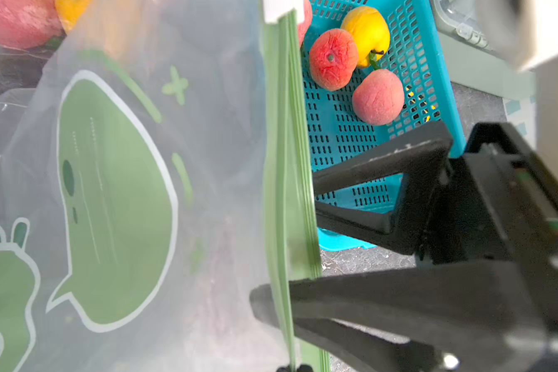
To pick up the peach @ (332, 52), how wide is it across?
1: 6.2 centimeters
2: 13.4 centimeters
1
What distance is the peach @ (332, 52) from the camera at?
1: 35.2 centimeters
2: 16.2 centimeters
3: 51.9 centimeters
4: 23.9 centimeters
1
